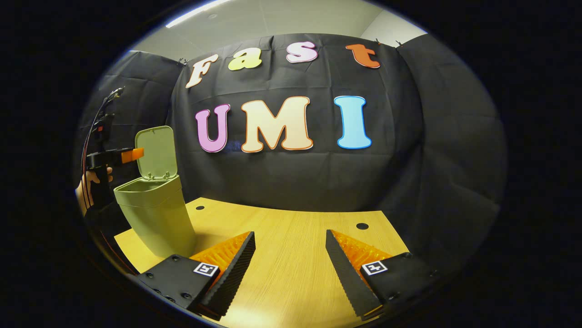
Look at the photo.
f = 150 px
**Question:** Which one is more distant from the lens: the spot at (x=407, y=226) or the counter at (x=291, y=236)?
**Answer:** the spot at (x=407, y=226)

